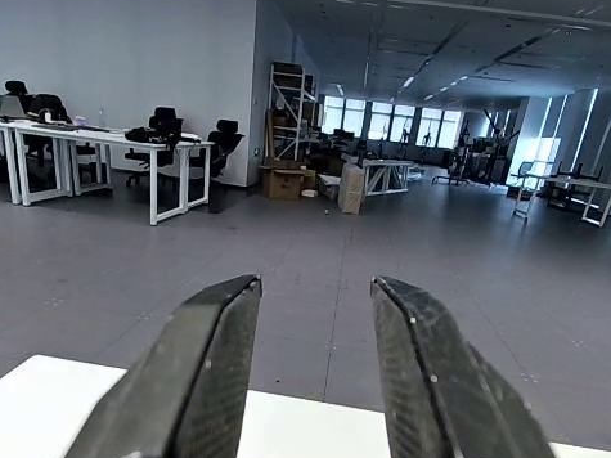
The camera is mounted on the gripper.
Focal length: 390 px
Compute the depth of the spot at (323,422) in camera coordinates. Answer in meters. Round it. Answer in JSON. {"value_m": 0.38}
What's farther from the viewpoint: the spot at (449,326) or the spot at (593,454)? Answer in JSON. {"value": "spot at (593,454)"}
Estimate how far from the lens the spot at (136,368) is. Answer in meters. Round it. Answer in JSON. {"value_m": 0.06}
